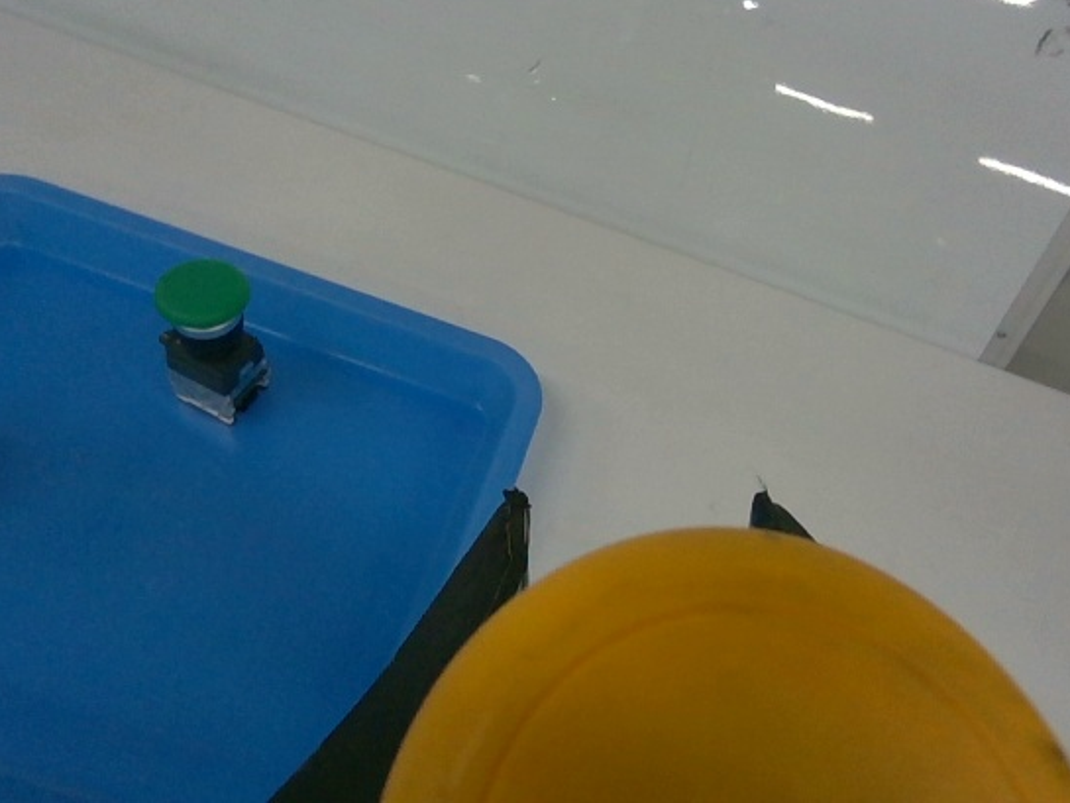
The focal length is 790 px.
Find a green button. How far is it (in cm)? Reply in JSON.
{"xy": [201, 293], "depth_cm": 32.5}
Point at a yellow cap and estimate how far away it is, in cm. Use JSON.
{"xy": [701, 664], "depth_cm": 6.4}
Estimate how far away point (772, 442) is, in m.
0.44
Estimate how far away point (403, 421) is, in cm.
39.4
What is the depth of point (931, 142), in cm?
49.9
